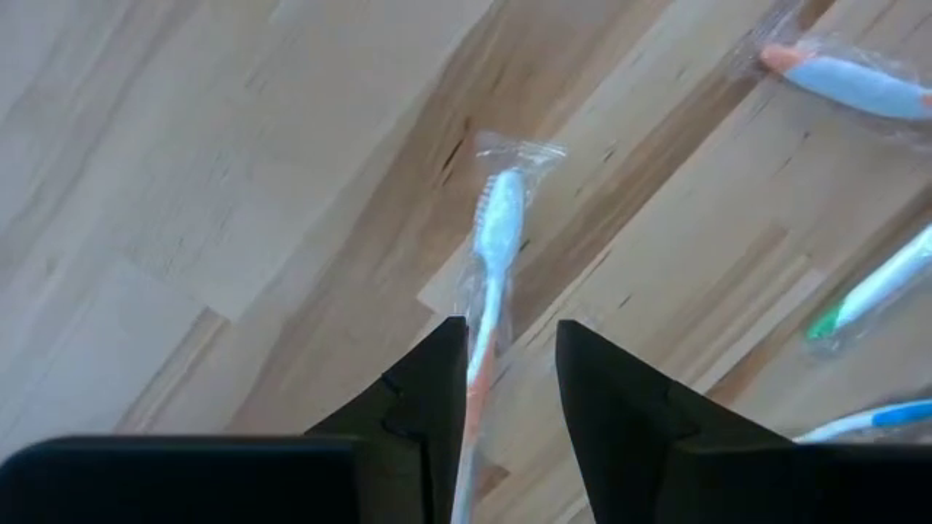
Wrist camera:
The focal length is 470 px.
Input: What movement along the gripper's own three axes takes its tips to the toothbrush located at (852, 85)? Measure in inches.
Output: 5.0in to the right, 2.3in up, 3.2in forward
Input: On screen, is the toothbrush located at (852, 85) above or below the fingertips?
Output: above
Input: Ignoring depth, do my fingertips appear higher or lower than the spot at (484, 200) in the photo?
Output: lower
